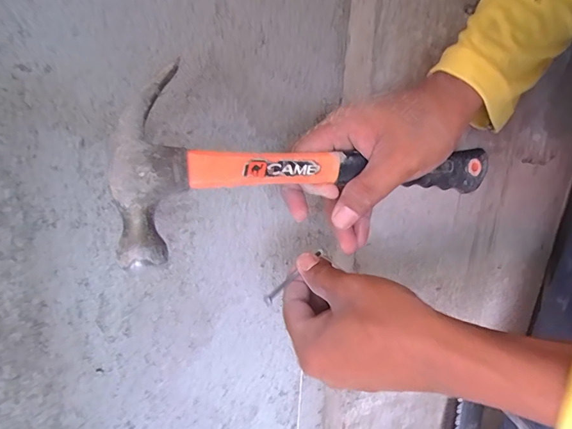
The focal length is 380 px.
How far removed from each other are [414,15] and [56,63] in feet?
0.917

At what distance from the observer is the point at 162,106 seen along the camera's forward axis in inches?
12.96

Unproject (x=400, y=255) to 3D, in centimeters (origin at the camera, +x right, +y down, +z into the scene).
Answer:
(12.3, 4.4, 40.1)

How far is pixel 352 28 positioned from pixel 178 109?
16.8cm

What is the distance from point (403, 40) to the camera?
317 millimetres

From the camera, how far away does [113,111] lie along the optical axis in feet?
1.034

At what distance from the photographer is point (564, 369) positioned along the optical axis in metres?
0.175

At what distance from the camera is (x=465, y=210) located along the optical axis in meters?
0.408

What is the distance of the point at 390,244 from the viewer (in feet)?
1.292

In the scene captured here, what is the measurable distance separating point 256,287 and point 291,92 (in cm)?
20.5

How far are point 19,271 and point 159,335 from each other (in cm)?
13.5

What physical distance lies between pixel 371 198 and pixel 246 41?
0.175 metres

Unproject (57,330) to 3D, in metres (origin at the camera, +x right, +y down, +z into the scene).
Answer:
(-0.205, 0.105, 0.365)

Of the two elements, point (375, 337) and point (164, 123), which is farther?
point (164, 123)

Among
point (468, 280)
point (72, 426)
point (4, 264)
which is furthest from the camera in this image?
point (468, 280)

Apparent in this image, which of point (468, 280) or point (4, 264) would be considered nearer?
point (4, 264)

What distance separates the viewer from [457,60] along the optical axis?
0.266m

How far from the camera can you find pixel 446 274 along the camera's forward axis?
0.434 metres

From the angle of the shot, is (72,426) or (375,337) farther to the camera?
(72,426)

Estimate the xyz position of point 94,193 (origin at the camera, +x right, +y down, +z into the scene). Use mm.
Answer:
(-159, -17, 335)

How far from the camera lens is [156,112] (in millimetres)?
330

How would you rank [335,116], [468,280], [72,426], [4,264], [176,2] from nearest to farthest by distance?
[335,116] → [176,2] → [4,264] → [72,426] → [468,280]

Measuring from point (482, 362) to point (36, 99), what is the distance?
13.55 inches
